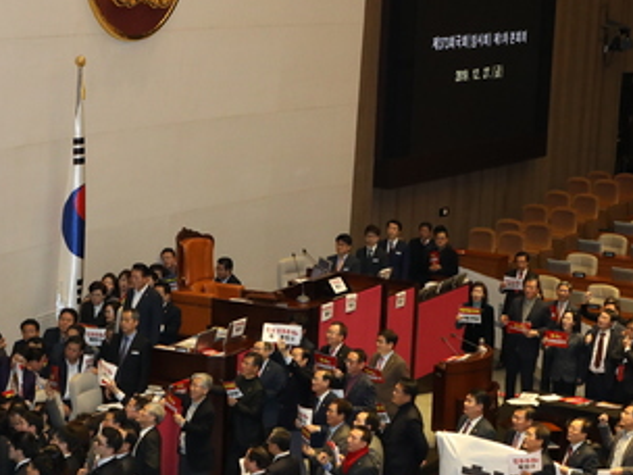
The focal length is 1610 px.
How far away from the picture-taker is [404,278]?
19699 mm

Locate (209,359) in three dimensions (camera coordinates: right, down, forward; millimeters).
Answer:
(-991, 1126, 14806)

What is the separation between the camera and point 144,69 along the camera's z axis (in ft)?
58.6

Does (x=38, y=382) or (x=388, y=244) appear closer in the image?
(x=38, y=382)

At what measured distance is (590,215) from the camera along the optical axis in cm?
2469

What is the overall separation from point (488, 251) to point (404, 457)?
932 centimetres

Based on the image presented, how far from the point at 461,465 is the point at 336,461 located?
125 centimetres

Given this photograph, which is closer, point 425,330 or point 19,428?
point 19,428

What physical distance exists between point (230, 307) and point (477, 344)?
11.3 feet

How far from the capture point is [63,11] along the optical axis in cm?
1657

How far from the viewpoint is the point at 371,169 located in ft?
73.0

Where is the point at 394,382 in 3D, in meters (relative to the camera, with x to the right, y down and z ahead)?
(0.74, 1.38, 15.29)

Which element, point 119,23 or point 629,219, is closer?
point 119,23

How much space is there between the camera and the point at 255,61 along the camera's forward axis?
64.7ft

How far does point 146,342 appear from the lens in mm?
14698

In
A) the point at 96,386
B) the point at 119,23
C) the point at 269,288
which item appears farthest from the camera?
the point at 269,288

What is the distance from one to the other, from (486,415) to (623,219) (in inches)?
447

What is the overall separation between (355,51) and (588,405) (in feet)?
25.3

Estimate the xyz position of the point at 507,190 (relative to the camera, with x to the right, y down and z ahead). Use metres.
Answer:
(3.02, -0.74, 25.65)

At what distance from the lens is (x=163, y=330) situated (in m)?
16.0

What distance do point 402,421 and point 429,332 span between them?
4826mm

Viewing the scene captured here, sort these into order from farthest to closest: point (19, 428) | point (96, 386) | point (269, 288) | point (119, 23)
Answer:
1. point (269, 288)
2. point (119, 23)
3. point (96, 386)
4. point (19, 428)

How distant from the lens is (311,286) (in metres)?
17.6
